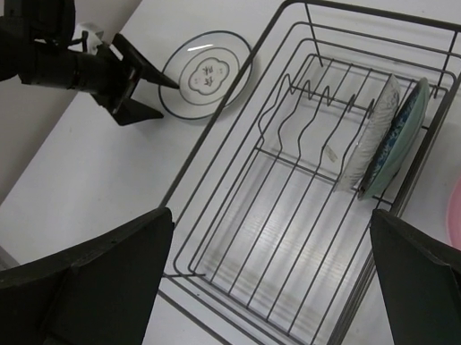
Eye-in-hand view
[request] Which side should I shove the teal plate located at (x=394, y=148) from, left or right, so it slides out of the frame across the more distant side edge?
[reply] right
[request] Would the teal plate located at (x=394, y=148) be right of centre in a horizontally flipped copy of this image?
[reply] no
